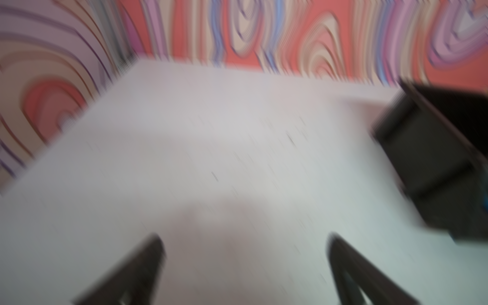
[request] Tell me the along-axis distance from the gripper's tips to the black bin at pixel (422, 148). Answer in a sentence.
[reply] The remaining forward travel before the fingers are even with the black bin at pixel (422, 148) is 11.4 centimeters.
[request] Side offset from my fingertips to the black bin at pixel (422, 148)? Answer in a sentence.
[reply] Measured sideways from the fingers, the position of the black bin at pixel (422, 148) is 20.9 centimeters to the right.
